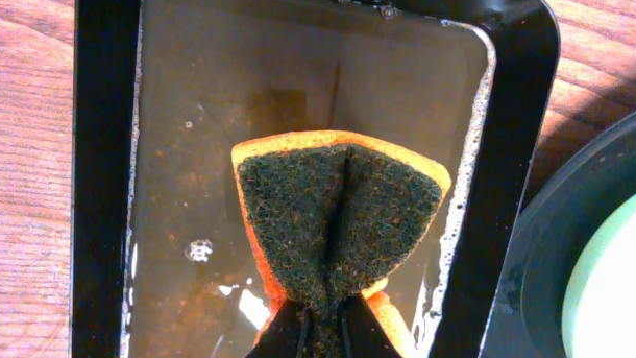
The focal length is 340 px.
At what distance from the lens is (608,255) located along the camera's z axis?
19.6 cm

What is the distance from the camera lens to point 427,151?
0.594 ft

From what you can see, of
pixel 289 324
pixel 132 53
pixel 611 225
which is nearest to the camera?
pixel 289 324

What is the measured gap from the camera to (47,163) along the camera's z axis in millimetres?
162

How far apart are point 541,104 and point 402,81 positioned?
0.207 ft

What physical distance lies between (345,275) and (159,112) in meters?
0.125

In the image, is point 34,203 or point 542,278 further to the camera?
point 542,278

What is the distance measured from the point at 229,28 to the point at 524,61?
0.139 meters

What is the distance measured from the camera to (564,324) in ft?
0.689

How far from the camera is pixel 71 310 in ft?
0.447

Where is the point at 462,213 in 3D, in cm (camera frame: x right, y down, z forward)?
(8.1, 1.9, 18.9)

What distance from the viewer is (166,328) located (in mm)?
183

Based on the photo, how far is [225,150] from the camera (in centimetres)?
16.8

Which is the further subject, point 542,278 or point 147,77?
point 542,278

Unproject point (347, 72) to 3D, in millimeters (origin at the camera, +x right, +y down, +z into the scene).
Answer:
(15, -53, 168)

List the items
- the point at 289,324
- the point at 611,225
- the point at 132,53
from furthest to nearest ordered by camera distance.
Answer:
the point at 611,225, the point at 132,53, the point at 289,324

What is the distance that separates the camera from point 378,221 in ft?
0.285

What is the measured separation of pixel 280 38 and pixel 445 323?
0.593ft

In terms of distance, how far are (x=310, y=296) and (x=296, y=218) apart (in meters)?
0.019

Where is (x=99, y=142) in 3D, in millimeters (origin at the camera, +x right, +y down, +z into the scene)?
(-89, -15, 138)

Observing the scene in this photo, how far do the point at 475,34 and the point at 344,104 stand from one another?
0.253 ft

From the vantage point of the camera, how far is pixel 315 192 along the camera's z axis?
8.8cm

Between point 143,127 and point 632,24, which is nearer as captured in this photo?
point 143,127
